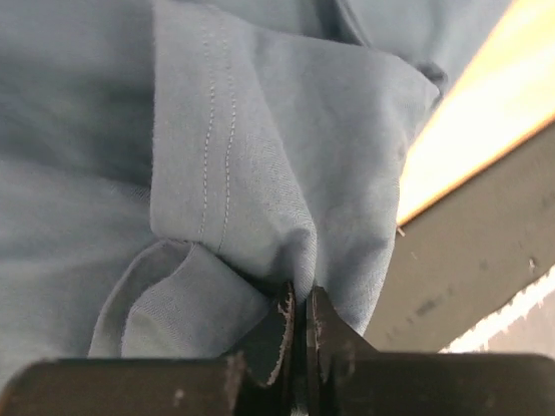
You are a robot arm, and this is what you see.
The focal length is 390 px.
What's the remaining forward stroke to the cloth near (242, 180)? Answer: 0.022m
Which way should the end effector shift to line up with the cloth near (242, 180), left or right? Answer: Left
